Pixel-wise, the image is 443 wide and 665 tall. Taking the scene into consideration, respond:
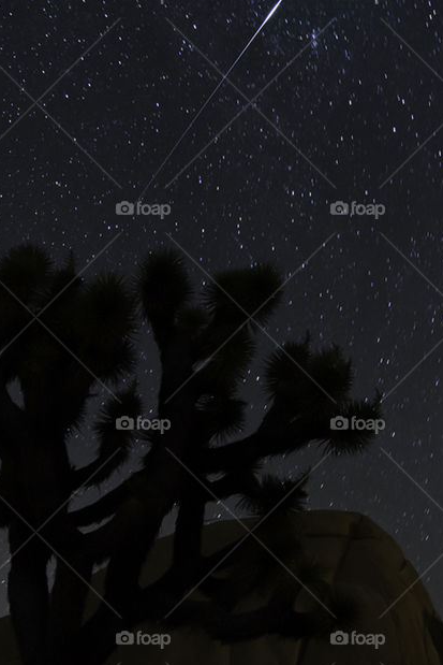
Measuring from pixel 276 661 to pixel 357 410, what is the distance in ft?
43.5

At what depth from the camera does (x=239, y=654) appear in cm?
2052

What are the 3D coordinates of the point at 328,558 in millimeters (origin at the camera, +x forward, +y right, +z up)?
(22858, 2589, -5445)

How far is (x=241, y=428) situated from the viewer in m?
8.79

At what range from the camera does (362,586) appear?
22.0 m

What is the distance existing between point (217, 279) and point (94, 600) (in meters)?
14.6

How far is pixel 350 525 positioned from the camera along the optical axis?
24.1 m

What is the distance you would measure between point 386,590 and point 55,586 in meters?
16.2

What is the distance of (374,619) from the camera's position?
21224 mm

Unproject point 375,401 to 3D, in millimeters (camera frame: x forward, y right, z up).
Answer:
(9083, 1480, -659)

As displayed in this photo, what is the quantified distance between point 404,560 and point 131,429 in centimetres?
1677

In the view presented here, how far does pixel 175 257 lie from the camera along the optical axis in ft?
29.4

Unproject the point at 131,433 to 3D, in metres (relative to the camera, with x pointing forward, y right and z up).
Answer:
(8.70, -0.81, -0.91)

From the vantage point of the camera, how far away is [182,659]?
20.4 metres

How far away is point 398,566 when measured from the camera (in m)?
23.3

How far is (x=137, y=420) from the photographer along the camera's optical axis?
883 cm
